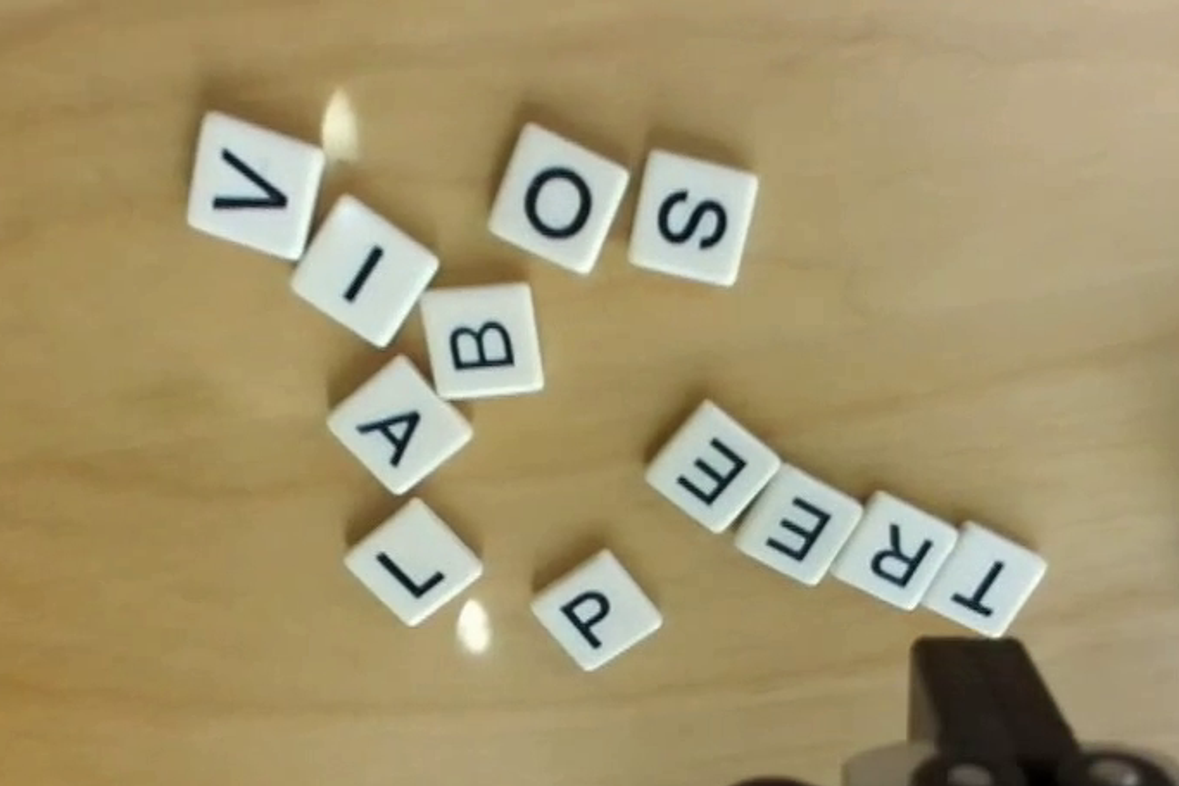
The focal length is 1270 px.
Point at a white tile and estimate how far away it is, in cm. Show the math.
Position in the image: (252, 182)
Opposite edges: (233, 243), (271, 131)
Span in pixels = √((271 - 233)² + (243 - 131)²) = 118 px
Physical span ≈ 1.9 cm
Depth = focal length × physical span / span in pixels = 1270 × 1.9 / 118 = 20.4 cm
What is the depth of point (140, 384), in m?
0.221
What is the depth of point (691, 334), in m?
0.224
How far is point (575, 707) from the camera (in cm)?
25.5
